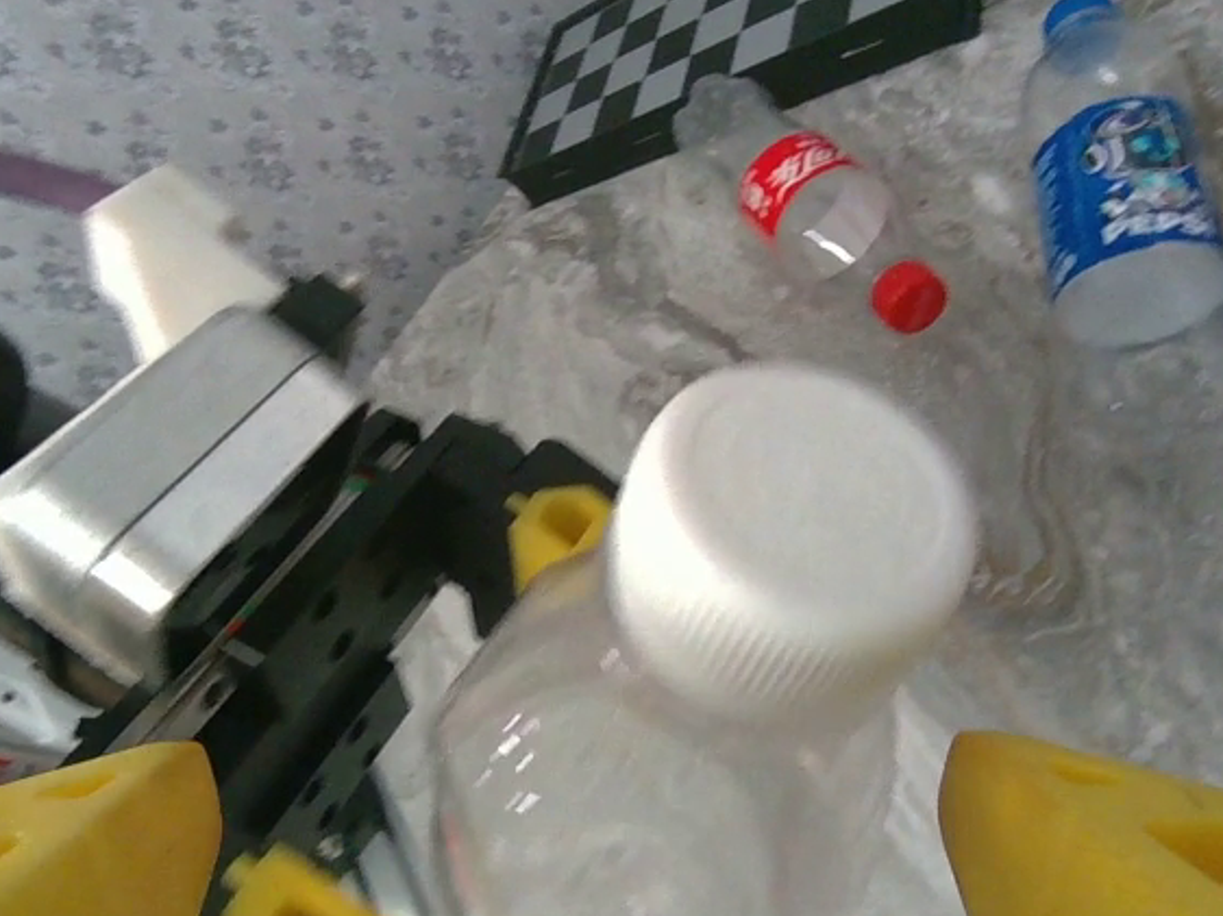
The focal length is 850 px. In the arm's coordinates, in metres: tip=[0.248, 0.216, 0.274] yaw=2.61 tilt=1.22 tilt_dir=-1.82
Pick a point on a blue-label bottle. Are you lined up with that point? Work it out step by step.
Blue-label bottle: at (1123, 175)
Going straight down, the gripper lands: below the image
Gap right in the image ≈ 0.113 m
Gap up in the image ≈ 0.239 m
Image right, in the arm's axes = (cos(yaw), sin(yaw)) = (cos(2.61), sin(2.61)) = (-0.862, 0.507)
Image up, in the arm's axes = (-sin(yaw), cos(yaw)) = (-0.507, -0.862)
Move = gap right × image right + gap up × image up = 0.113 × (-0.862, 0.507) + 0.239 × (-0.507, -0.862) = (-0.219, -0.149) m
Target = tip + move = (0.248, 0.216) + (-0.219, -0.149) = (0.029, 0.067) m
Length of the move = √((-0.219)² + (-0.149)²) = 0.265 m
Lined up (within 0.02 m)? 0.265 ≥ 0.02, so no
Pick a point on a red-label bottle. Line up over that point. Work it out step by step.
Red-label bottle: at (814, 205)
Going straight down, the gripper lands: below the image
Gap right in the image ≈ 0.006 m
Gap up in the image ≈ 0.325 m
Image right, in the arm's axes = (cos(yaw), sin(yaw)) = (cos(2.61), sin(2.61)) = (-0.862, 0.507)
Image up, in the arm's axes = (-sin(yaw), cos(yaw)) = (-0.507, -0.862)
Move = gap right × image right + gap up × image up = 0.006 × (-0.862, 0.507) + 0.325 × (-0.507, -0.862) = (-0.170, -0.277) m
Target = tip + move = (0.248, 0.216) + (-0.170, -0.277) = (0.078, -0.061) m
Length of the move = √((-0.170)² + (-0.277)²) = 0.325 m
Lined up before moving (within 0.02 m)? 0.325 ≥ 0.02, so no
